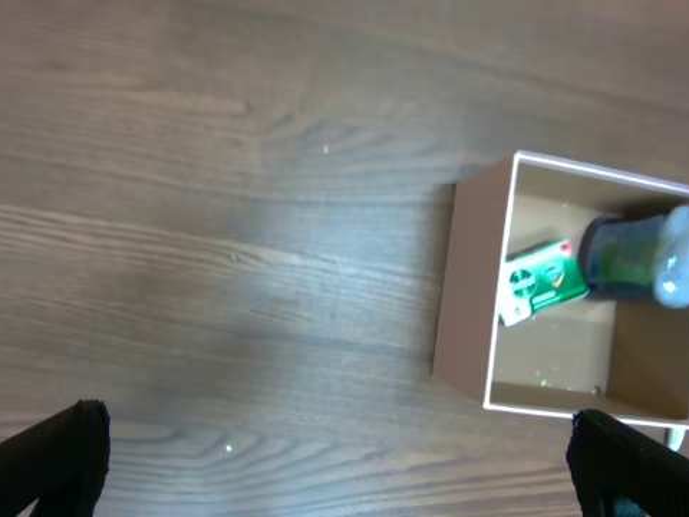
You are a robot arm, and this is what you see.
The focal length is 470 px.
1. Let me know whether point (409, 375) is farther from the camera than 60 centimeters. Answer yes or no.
No
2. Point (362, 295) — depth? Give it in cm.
It's about 41.8 centimeters away.
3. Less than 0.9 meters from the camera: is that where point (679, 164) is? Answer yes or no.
Yes
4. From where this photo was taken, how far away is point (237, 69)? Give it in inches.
Somewhere near 16.0 inches.
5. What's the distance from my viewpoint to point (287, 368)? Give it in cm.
I'd estimate 40.3 centimeters.
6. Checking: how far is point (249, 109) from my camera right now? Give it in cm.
Roughly 40.7 centimeters.
